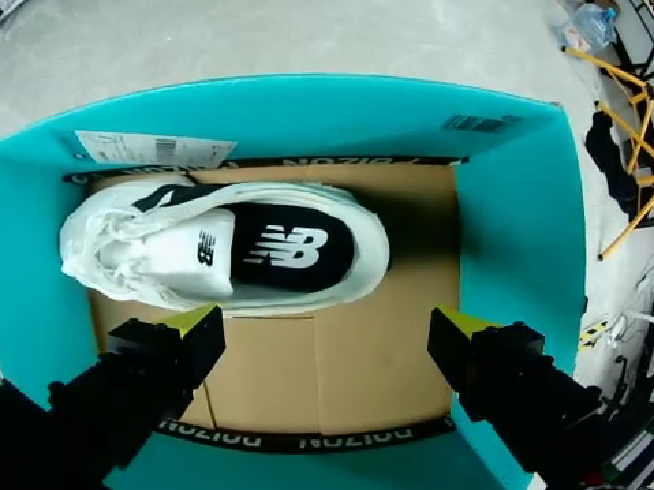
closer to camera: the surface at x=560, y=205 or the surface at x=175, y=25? The surface at x=560, y=205
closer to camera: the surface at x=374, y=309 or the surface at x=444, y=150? The surface at x=444, y=150
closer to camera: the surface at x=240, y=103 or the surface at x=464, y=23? The surface at x=240, y=103
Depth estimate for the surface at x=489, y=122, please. 132 millimeters
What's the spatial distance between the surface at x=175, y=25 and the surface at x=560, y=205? 1596 millimeters
